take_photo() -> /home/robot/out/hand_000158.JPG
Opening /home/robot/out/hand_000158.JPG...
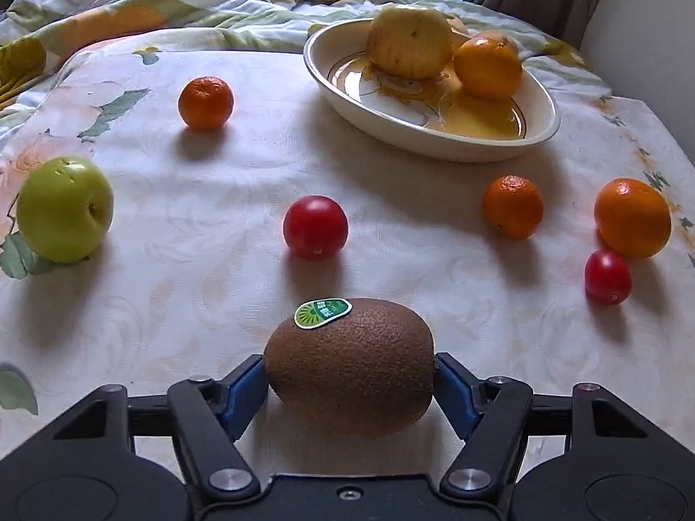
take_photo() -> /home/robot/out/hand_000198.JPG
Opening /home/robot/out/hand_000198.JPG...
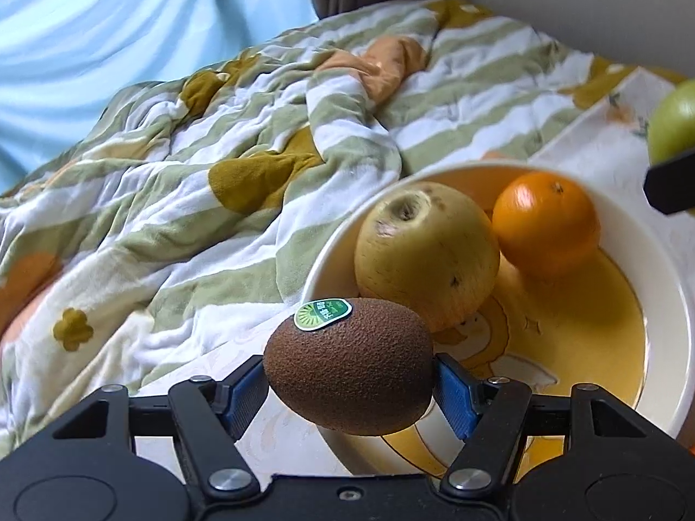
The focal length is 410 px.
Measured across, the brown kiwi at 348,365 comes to 57 mm.
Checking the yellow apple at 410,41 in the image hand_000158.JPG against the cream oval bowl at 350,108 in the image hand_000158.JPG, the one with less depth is the cream oval bowl.
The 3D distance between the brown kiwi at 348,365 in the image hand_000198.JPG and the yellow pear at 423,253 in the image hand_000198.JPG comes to 68 mm.
